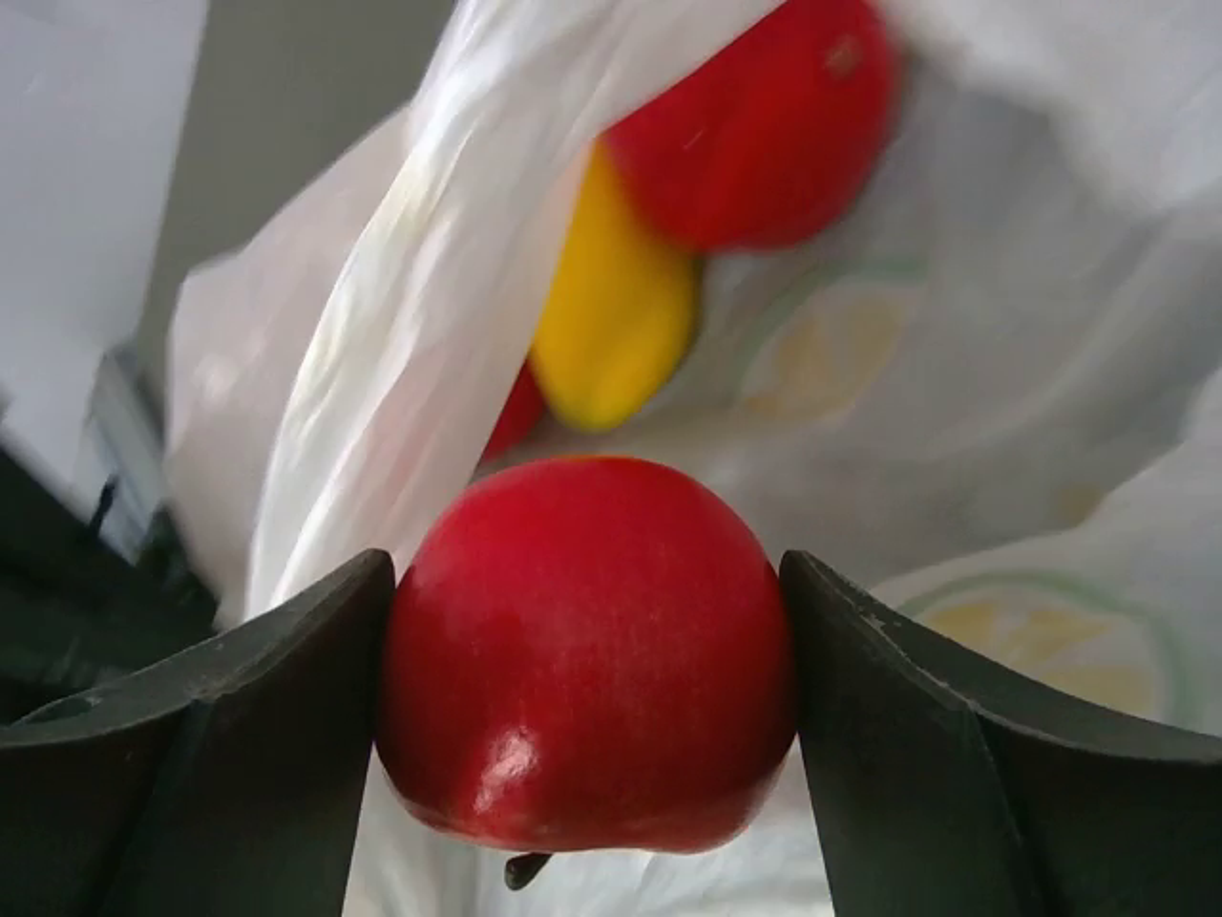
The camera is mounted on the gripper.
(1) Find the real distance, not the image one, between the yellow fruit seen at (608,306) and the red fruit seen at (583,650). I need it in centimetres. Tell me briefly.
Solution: Around 13.9 cm.
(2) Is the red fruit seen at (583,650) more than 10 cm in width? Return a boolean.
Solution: False
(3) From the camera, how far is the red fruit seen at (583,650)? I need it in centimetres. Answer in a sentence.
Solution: The depth is 10.5 cm.
